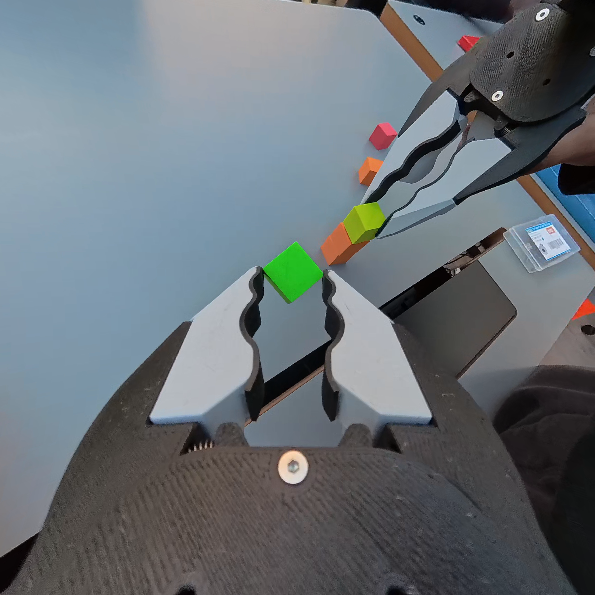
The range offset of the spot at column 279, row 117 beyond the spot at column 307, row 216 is 1.9 inches.
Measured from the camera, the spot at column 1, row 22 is 10.5 inches away.
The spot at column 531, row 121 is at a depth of 6.0 inches.
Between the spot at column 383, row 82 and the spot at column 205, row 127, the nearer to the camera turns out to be the spot at column 205, row 127.
